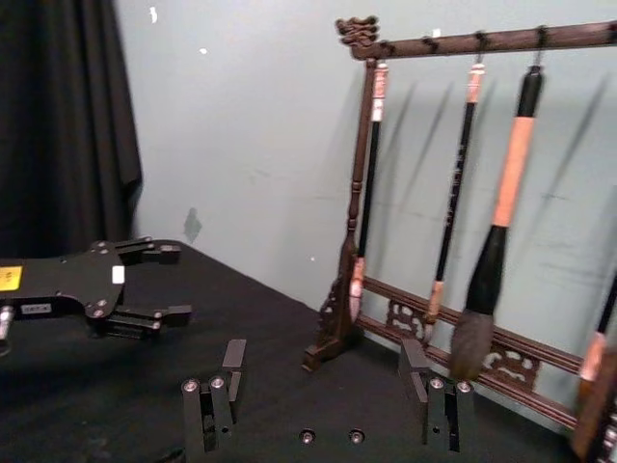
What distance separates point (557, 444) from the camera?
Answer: 340mm
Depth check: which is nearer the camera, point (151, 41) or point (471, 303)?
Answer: point (471, 303)
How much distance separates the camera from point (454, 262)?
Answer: 397mm
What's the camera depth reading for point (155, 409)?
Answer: 348mm
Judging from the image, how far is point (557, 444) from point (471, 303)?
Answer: 167mm
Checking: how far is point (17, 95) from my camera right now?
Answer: 763mm
